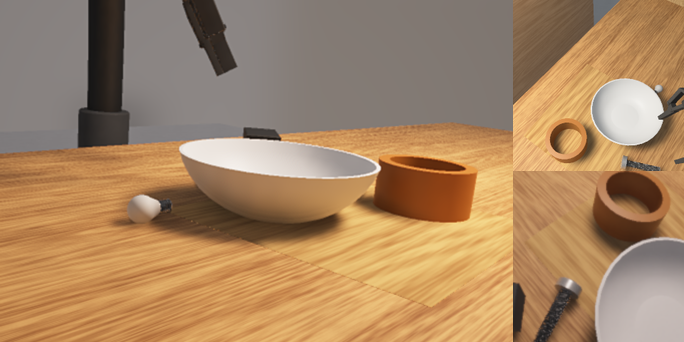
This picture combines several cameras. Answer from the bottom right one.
distant one of the spot at (605,219), the bolt at pixel (554,313): spot at (605,219)
viewer distance to the bowl at pixel (669,315) (inches): 10.4
depth of the spot at (666,300) (inches): 10.7
